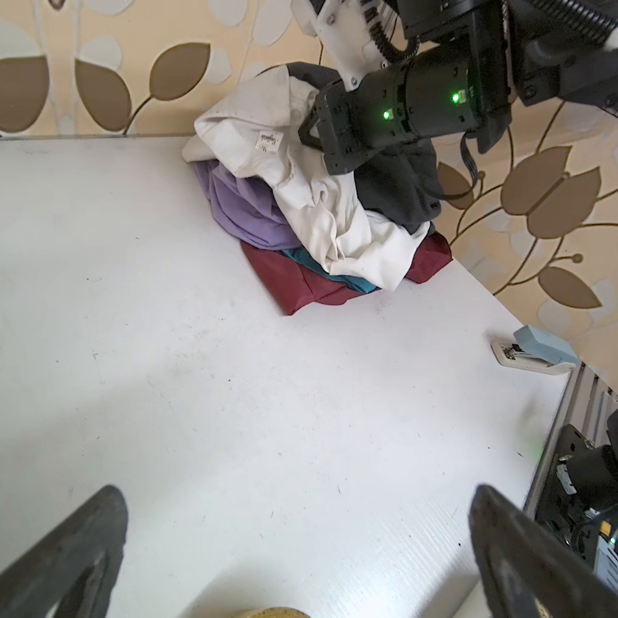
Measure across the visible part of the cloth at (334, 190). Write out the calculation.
True span ≈ 30.6 cm
Edges: (221, 101), (413, 253)
Span in the image = sqrt((413 - 221)^2 + (253 - 101)^2) = 245 px
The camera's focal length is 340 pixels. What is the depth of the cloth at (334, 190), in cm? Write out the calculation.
Distance from the camera = focal length * true span / span in the image = 340 * 30.6 / 245 = 42.5 cm
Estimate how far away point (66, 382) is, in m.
0.290
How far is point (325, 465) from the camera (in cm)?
33.7
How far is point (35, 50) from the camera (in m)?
0.406
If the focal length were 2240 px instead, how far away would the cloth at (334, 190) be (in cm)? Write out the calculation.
Distance from the camera = focal length * true span / span in the image = 2240 * 30.6 / 245 = 279.8 cm
